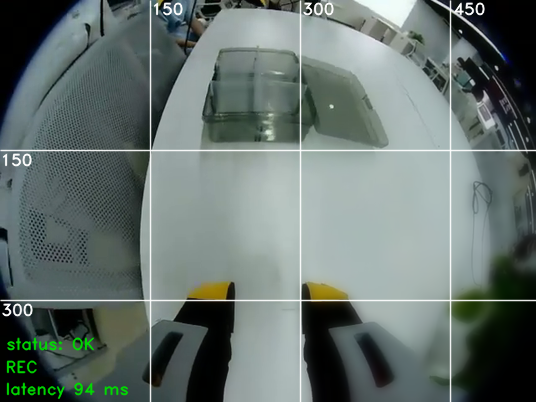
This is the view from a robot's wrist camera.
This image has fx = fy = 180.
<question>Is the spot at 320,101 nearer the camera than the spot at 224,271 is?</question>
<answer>No</answer>
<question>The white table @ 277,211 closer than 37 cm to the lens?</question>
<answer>Yes</answer>
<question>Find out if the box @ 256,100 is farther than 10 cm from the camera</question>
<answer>Yes</answer>
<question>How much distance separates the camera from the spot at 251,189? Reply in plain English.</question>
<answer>Its depth is about 18.3 cm.</answer>
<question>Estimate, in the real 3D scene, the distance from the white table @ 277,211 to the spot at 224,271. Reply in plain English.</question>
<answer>Roughly 8.0 cm.</answer>
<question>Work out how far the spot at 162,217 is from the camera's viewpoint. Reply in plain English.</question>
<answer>16.2 cm, roughly.</answer>
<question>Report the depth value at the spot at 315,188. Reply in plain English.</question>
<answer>That's 19.3 cm.</answer>
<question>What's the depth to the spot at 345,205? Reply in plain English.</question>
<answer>Maybe 19.3 cm.</answer>
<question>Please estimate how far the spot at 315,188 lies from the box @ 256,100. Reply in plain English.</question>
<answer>Around 14.0 cm, point to point.</answer>
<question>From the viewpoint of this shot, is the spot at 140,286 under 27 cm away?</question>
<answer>Yes</answer>
